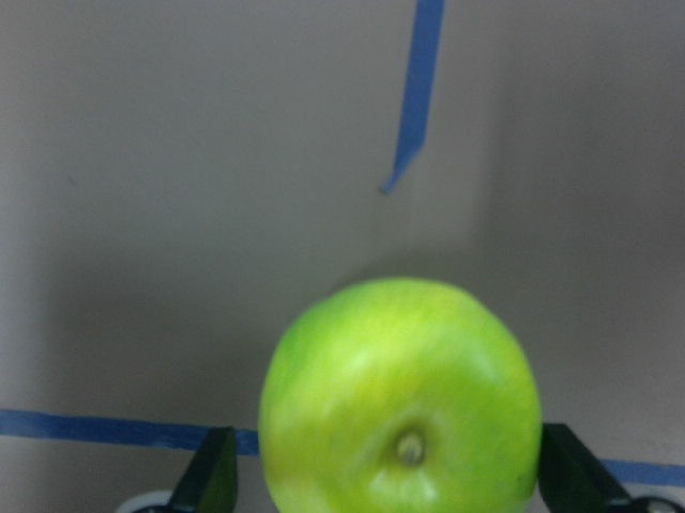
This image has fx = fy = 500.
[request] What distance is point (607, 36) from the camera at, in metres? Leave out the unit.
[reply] 0.177
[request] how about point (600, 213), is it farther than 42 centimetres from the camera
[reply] no
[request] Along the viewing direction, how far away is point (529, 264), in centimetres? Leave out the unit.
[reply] 18.8
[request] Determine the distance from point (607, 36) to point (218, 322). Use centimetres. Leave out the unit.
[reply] 17.4
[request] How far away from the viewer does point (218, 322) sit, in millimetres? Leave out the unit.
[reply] 181
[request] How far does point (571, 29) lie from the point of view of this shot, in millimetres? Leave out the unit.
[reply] 176
